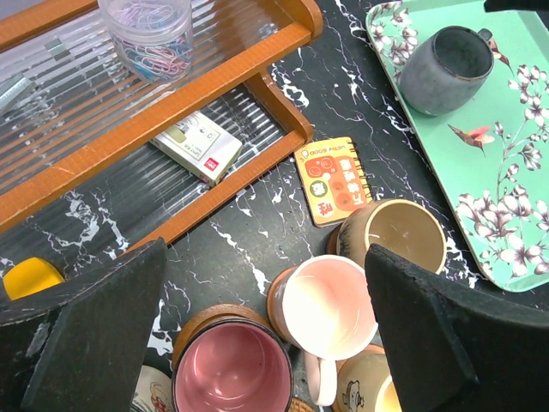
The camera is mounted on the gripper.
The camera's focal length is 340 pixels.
Q: If the photo were flipped horizontally, which side would the tan mug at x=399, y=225 be on, left or right?
A: left
Q: If you push the tan mug toward the centre of the photo, on which side of it are you, left or right?
A: right
Q: Reading the image line by line, starting at the top like a page of text, which of the tan mug or the grey cup comes earlier?
A: the grey cup
Q: If the gripper is at the image centre, which way, right or left, must it move in the image to reach the grey cup?
A: right
